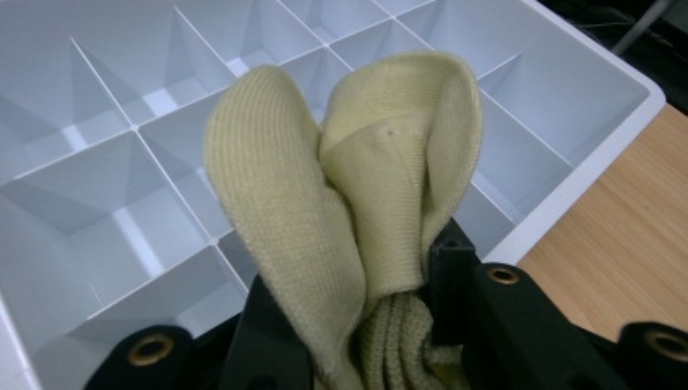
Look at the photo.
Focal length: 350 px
- The spot at [195, 132] is how far from the camera, in cm? A rough figure will do. Tell me briefly.
- I'd say 19 cm.
- Relative to the camera, is the spot at [383, 140] farther off than the spot at [116, 169]? Answer yes or no.
- no
- How far off is the spot at [164, 106] from whoever took this picture, in cm? A rough figure will do. Tell me briefly.
- About 24 cm.
- More than 3 cm between the camera and the spot at [448, 122]? Answer yes or no.
- yes
- From where this photo was taken, how far away is the spot at [129, 221], in cm? A rough figure will do. Tell me briefly.
- Looks like 20 cm.
- Please give distance of the spot at [448, 122] from the spot at [44, 78]. I need it in cm. A rough figure will do. Tell me briefly.
- 22 cm
- How far does the spot at [44, 78] lie from the point of view of this shot, in cm? A rough figure will do. Tell me briefly.
- It's about 19 cm away.
